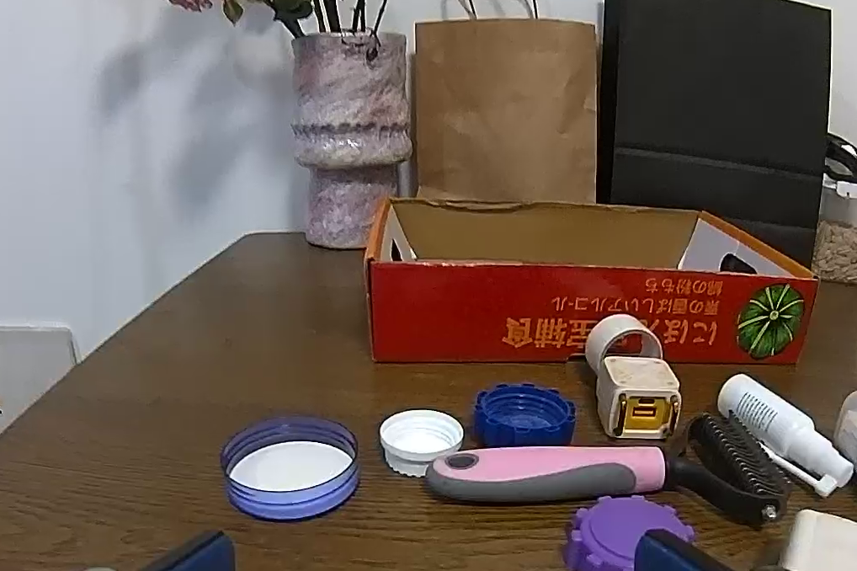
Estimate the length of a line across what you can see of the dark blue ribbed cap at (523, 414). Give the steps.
True size ≈ 5.5 cm
Endpoints: (473, 416), (576, 413)
Size in pixels = √((576 − 473)² + (416 − 413)²) = 103 px
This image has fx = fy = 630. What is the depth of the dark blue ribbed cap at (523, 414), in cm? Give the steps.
Depth = focal length × true size / size in pixels = 630 × 5.5 / 103 = 33.6 cm
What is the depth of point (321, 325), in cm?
48.5
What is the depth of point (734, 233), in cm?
53.4
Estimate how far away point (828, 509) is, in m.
0.275
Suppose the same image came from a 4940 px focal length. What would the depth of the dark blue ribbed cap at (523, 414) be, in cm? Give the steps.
Depth = focal length × true size / size in pixels = 4940 × 5.5 / 103 = 263.8 cm
